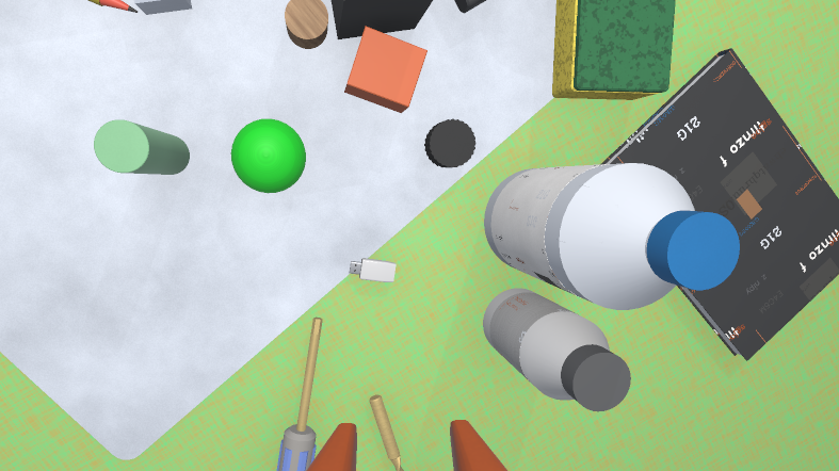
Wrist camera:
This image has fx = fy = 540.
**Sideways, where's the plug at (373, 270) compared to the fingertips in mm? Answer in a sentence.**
That's 11 mm left.

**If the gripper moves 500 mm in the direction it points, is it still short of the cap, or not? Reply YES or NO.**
NO

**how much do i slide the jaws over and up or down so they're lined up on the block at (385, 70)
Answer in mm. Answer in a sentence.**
Slide 4 mm left and 8 mm up.

